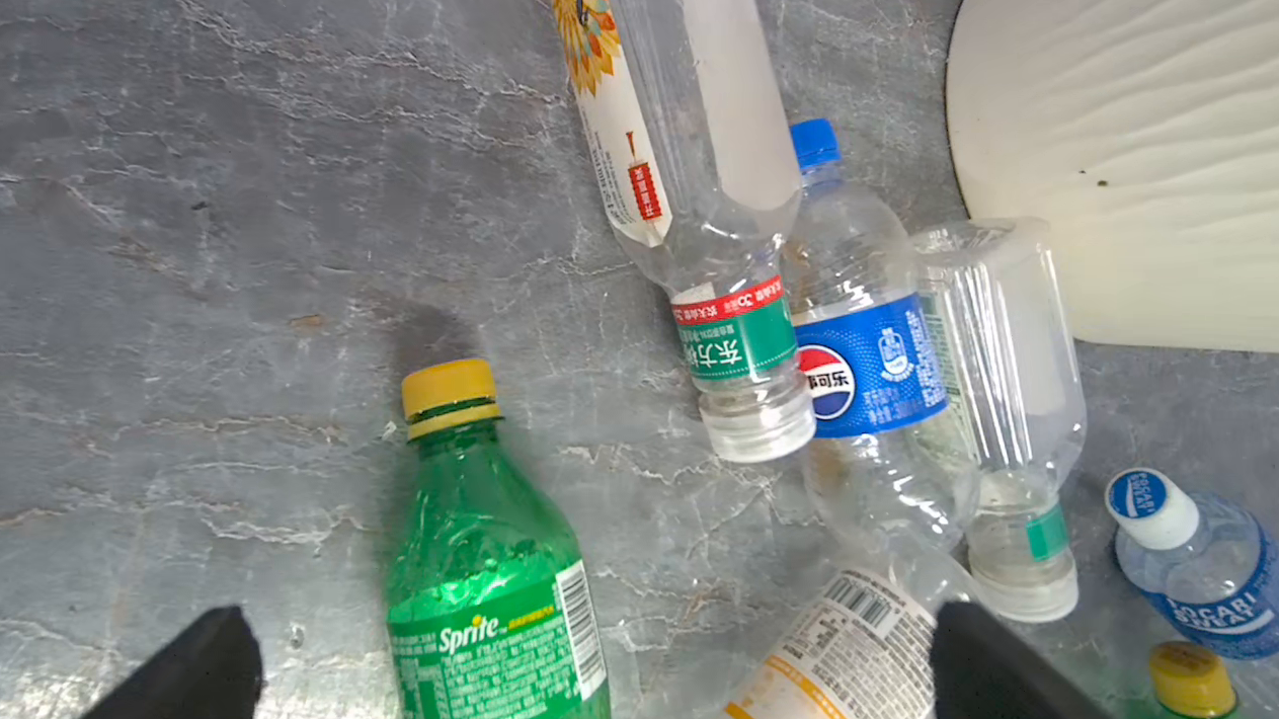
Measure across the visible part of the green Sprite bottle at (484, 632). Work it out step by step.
Real size ≈ 5.7 cm
Opposite edges: (392, 653), (593, 609)
Size in the image = √((593 − 392)² + (653 − 609)²) = 206 px
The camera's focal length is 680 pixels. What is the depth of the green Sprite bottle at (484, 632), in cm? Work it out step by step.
Distance = focal length × real size ÷ size in the image = 680 × 5.7 ÷ 206 = 18.8 cm
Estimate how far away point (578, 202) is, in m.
0.270
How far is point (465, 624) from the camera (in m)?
0.185
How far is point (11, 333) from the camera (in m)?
0.197
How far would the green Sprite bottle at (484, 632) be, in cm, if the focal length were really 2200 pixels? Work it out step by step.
Distance = focal length × real size ÷ size in the image = 2200 × 5.7 ÷ 206 = 60.9 cm
